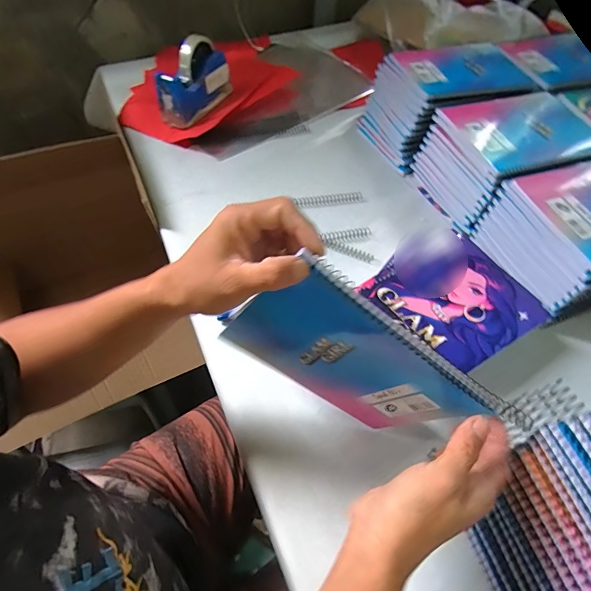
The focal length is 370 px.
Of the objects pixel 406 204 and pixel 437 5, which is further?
pixel 437 5

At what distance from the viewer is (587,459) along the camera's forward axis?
249mm

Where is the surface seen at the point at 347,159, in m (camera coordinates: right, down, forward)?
(0.096, -0.249, 0.670)

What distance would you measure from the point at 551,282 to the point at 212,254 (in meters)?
0.41

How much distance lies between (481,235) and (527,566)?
1.279 feet

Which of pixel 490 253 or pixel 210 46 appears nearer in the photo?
pixel 490 253

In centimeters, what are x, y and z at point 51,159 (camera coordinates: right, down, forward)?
(-42.3, -23.6, 63.1)

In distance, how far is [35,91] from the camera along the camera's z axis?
867 millimetres

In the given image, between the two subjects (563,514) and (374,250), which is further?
(374,250)

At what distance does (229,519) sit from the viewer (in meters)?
0.48

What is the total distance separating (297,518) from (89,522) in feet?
0.61

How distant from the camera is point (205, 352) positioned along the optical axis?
43.5 centimetres

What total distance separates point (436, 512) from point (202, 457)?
1.206ft

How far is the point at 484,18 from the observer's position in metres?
0.68

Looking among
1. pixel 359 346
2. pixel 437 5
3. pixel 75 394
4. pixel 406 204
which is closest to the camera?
pixel 359 346

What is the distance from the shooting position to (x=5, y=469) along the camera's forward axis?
0.22m

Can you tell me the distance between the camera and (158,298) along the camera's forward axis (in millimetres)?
263

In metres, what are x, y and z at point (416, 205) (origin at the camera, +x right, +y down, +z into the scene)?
(0.196, -0.147, 0.598)

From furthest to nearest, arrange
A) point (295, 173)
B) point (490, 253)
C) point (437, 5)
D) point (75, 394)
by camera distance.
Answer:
point (437, 5) → point (295, 173) → point (490, 253) → point (75, 394)

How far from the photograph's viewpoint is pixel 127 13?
30.59 inches

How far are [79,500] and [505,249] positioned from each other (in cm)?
53.9

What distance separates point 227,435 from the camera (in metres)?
0.55

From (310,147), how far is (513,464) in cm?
57.0
